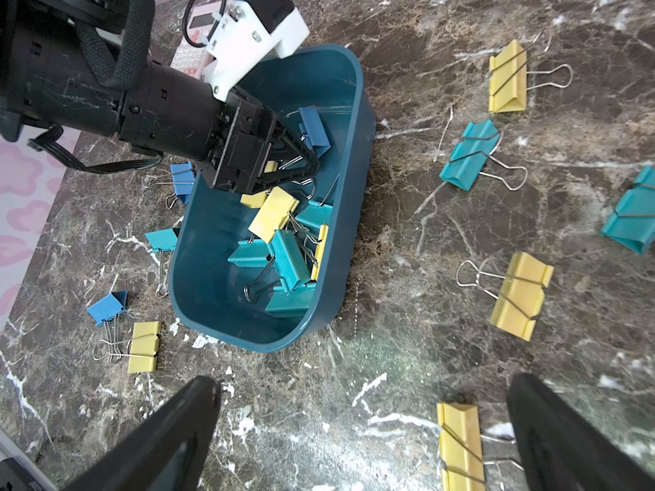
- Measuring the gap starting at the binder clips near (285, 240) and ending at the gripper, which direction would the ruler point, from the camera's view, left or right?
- right
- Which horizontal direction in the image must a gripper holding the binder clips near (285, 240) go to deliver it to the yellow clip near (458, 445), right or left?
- right
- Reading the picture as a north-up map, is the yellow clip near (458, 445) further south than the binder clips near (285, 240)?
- yes
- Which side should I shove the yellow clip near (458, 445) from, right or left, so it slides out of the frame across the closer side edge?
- left
